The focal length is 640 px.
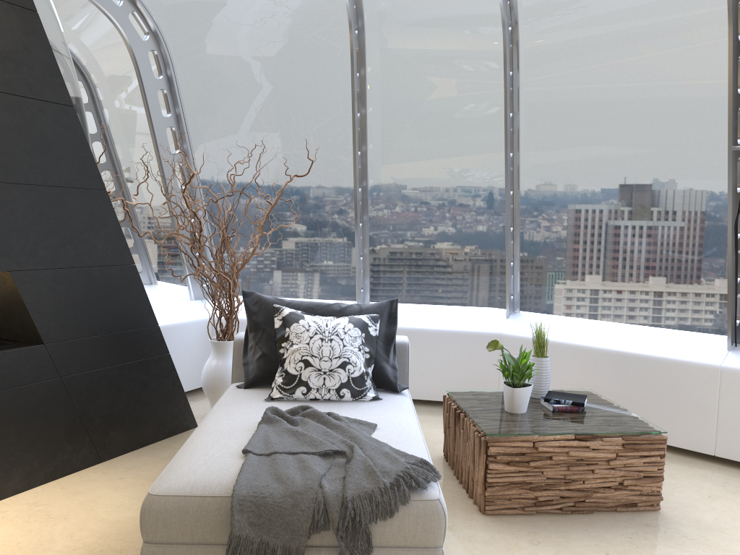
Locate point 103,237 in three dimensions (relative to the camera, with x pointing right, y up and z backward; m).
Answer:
(-1.53, 0.23, -3.68)

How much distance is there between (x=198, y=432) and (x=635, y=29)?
3.62 metres

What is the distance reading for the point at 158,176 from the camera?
17.1 ft

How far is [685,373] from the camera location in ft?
13.5

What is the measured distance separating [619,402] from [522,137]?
6.79 feet

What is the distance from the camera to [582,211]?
15.7 feet

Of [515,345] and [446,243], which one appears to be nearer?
[515,345]

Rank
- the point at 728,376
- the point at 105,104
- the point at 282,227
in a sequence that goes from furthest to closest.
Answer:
the point at 282,227, the point at 105,104, the point at 728,376

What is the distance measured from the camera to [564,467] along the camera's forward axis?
3.24 metres

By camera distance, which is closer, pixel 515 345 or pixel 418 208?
pixel 515 345

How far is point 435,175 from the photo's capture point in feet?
17.0

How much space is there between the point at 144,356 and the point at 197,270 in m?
0.64

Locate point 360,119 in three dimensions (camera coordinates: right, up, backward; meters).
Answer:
(-0.07, 1.25, -5.08)

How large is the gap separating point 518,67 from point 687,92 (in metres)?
1.19

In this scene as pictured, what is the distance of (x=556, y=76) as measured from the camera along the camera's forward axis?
4595mm

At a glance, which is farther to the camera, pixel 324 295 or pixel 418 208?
pixel 324 295

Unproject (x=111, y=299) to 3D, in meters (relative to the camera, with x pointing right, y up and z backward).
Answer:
(-1.52, -0.13, -3.76)

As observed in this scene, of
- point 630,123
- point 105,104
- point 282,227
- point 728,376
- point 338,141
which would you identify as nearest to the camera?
point 728,376

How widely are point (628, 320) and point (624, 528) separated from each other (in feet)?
6.79

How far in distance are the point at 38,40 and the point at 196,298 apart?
278 cm

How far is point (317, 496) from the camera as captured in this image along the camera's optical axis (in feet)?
7.74

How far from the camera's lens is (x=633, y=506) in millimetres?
3311

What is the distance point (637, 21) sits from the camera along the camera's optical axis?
4.12m
